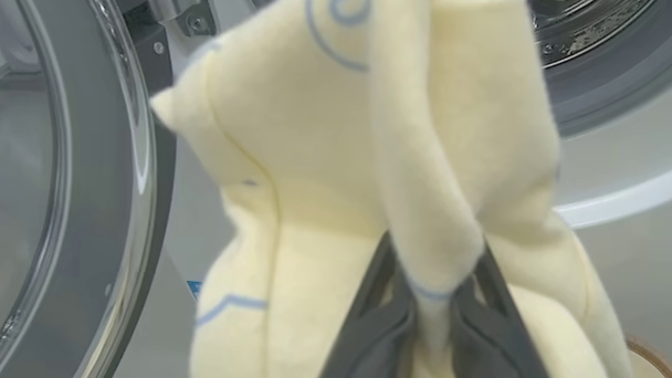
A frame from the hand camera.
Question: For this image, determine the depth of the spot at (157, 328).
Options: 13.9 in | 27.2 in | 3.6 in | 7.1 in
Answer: 27.2 in

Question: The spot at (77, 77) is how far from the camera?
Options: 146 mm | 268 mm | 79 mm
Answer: 268 mm

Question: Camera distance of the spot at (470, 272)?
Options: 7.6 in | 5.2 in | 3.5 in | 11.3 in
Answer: 3.5 in

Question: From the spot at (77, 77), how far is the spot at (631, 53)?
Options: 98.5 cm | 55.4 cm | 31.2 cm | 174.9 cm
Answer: 31.2 cm

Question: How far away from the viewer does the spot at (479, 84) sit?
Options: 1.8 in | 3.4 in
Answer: 3.4 in

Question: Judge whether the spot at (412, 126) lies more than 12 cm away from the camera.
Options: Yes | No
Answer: No

